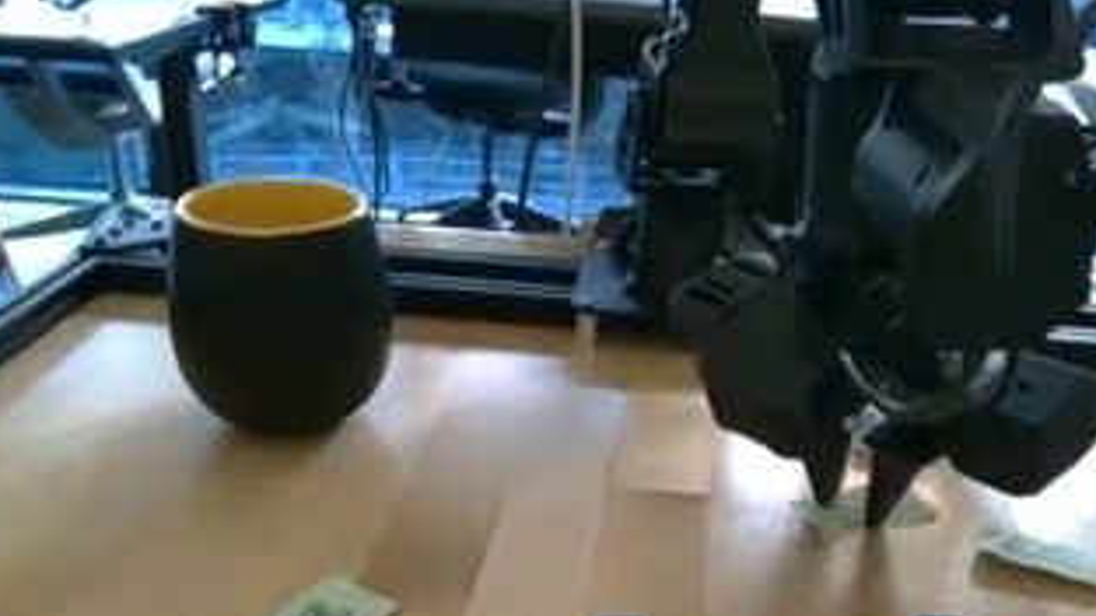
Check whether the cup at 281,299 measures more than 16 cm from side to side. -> no
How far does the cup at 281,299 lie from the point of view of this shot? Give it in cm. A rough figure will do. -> 51
